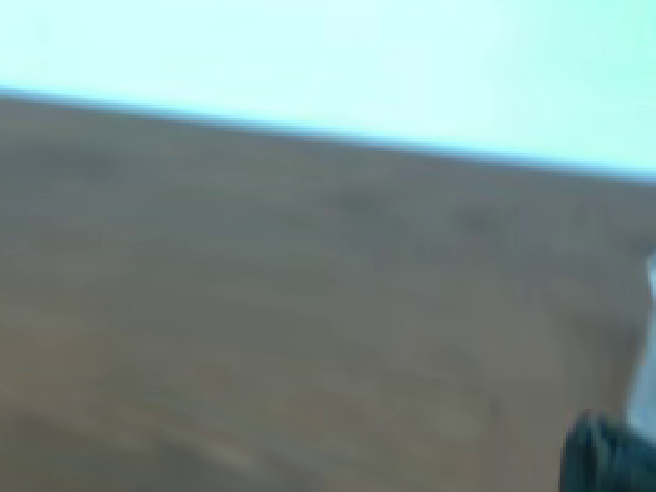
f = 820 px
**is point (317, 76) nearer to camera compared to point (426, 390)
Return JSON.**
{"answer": false}

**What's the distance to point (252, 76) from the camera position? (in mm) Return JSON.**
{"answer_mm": 650}

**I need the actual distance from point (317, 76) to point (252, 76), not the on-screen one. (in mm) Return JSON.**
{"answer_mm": 52}

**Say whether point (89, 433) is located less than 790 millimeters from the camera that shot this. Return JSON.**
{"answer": true}

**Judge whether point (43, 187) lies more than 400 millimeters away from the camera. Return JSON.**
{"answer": true}

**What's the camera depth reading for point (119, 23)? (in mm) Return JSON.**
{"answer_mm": 634}

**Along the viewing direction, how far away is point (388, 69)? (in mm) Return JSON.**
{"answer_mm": 636}

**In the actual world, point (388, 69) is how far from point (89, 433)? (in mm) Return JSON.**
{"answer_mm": 372}

